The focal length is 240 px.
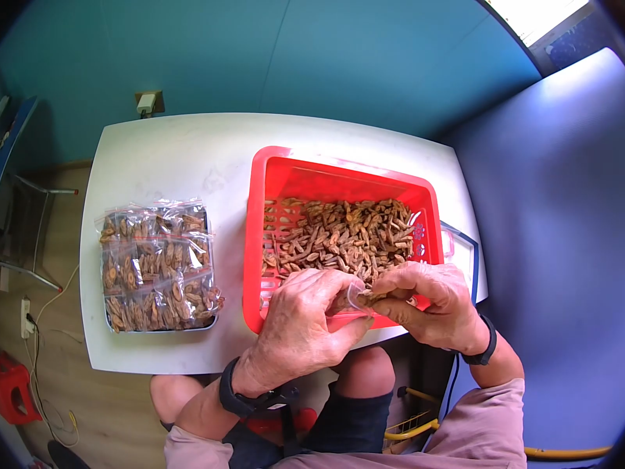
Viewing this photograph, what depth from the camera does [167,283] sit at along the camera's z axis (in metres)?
0.272

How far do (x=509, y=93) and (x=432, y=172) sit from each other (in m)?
0.376

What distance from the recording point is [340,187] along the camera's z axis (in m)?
0.361

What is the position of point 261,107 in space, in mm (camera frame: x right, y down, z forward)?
(-138, -347, 577)

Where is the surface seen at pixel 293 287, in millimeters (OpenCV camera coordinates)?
(-17, 47, 211)

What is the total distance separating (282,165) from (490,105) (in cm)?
65.5

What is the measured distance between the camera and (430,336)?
0.591ft

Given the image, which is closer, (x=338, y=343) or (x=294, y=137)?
(x=338, y=343)

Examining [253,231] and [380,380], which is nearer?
[253,231]

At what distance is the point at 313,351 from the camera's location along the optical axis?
188mm

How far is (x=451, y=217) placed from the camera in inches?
21.03

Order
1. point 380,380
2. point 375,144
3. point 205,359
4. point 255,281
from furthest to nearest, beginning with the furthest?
point 375,144, point 380,380, point 205,359, point 255,281

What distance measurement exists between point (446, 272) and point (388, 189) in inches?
8.48

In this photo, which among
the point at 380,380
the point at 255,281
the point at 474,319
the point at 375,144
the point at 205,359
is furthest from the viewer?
the point at 375,144

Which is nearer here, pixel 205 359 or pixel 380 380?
pixel 205 359

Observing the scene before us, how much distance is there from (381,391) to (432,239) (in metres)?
0.284

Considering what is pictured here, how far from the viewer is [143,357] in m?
0.281

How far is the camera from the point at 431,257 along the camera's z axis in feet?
1.129

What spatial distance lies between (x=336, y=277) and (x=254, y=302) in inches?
3.69

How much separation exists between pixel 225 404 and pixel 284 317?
0.122 meters

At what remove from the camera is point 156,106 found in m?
0.482

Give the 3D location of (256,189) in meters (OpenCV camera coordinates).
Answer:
(-0.064, -0.052, 0.268)

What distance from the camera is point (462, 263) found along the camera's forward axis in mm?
520
